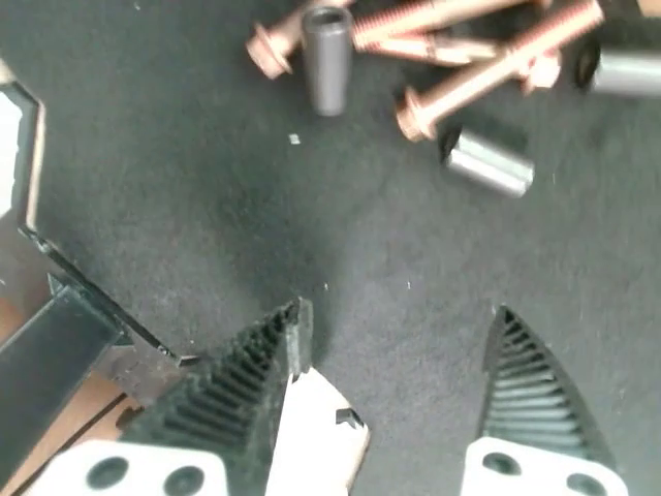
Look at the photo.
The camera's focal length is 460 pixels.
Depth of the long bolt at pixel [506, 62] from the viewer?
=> 16.9 centimeters
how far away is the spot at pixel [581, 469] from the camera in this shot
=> 7.5 centimeters
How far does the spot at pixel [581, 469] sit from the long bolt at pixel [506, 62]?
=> 14.1 centimeters
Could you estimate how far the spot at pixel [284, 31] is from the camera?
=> 18.0 centimeters
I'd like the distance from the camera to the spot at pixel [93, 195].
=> 21.0 centimeters
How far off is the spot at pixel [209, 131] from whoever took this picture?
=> 19.8 centimeters
